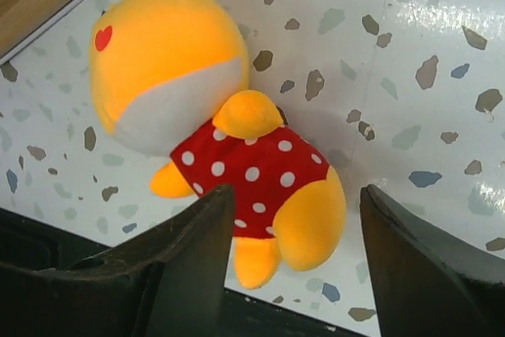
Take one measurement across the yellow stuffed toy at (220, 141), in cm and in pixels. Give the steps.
Physical size ≈ 17.2 cm
Endpoints: (115, 4), (315, 265)
Size in pixels = sqrt((315 - 115)^2 + (265 - 4)^2) = 329 px
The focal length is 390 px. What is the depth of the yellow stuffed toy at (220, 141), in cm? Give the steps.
Depth = focal length * physical size / size in pixels = 390 * 17.2 / 329 = 20.4 cm
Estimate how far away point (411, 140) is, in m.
0.246
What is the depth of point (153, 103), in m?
0.194
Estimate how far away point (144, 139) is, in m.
0.211
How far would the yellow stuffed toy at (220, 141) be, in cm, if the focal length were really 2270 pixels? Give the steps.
Depth = focal length * physical size / size in pixels = 2270 * 17.2 / 329 = 118.7 cm
